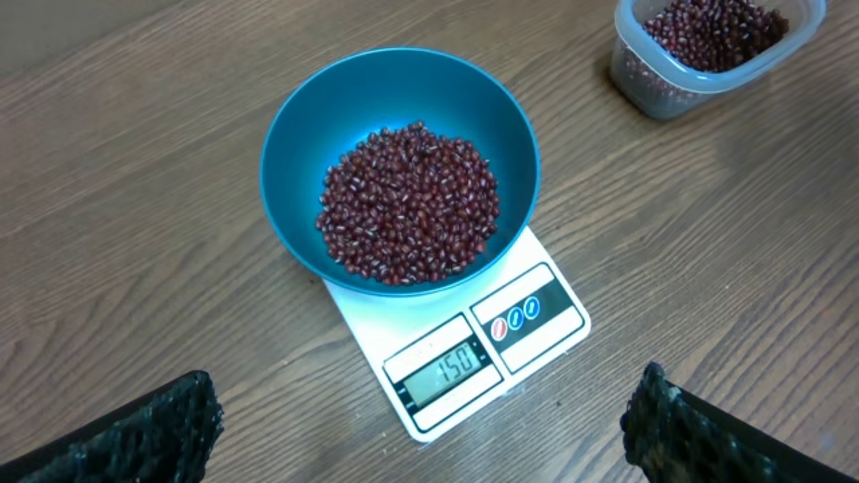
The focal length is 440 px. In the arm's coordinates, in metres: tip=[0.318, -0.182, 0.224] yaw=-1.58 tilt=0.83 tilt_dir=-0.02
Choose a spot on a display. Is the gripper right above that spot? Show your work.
Display: pixel (443, 365)
Going straight down, the gripper lands at: (424, 407)
Offset right in the picture ≈ 0.013 m
Offset up in the picture ≈ 0.028 m
Picture right, in the arm's axes = (cos(yaw), sin(yaw)) = (cos(-1.58), sin(-1.58)) = (-0.009, -1.000)
Picture up, in the arm's axes = (-sin(yaw), cos(yaw)) = (1.000, -0.009)
Move = offset right * picture right + offset up * picture up = 0.013 * (-0.009, -1.000) + 0.028 * (1.000, -0.009) = (0.028, -0.013) m
Goal = tip + move = (0.318, -0.182) + (0.028, -0.013) = (0.346, -0.195) m
Distance to move = sqrt(0.028^2 + (-0.013)^2) = 0.031 m
Lined up (within 0.02 m)? 0.031 >= 0.02, so no
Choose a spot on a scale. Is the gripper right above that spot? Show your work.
Scale: pixel (538, 315)
Going straight down, the gripper lands at: (424, 407)
Offset right in the picture ≈ 0.082 m
Offset up in the picture ≈ 0.063 m
Picture right, in the arm's axes = (cos(yaw), sin(yaw)) = (cos(-1.58), sin(-1.58)) = (-0.009, -1.000)
Picture up, in the arm's axes = (-sin(yaw), cos(yaw)) = (1.000, -0.009)
Move = offset right * picture right + offset up * picture up = 0.082 * (-0.009, -1.000) + 0.063 * (1.000, -0.009) = (0.062, -0.083) m
Goal = tip + move = (0.318, -0.182) + (0.062, -0.083) = (0.380, -0.265) m
Distance to move = sqrt(0.062^2 + (-0.083)^2) = 0.104 m
Lined up (within 0.02 m)? 0.104 >= 0.02, so no
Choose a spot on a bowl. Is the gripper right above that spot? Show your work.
Bowl: pixel (290, 148)
Going straight down, the gripper lands at: (424, 407)
Offset right in the picture ≈ -0.091 m
Offset up in the picture ≈ 0.159 m
Picture right, in the arm's axes = (cos(yaw), sin(yaw)) = (cos(-1.58), sin(-1.58)) = (-0.009, -1.000)
Picture up, in the arm's axes = (-sin(yaw), cos(yaw)) = (1.000, -0.009)
Move = offset right * picture right + offset up * picture up = -0.091 * (-0.009, -1.000) + 0.159 * (1.000, -0.009) = (0.160, 0.090) m
Goal = tip + move = (0.318, -0.182) + (0.160, 0.090) = (0.478, -0.092) m
Distance to move = sqrt(0.160^2 + 0.090^2) = 0.184 m
Lined up (within 0.02 m)? 0.184 >= 0.02, so no
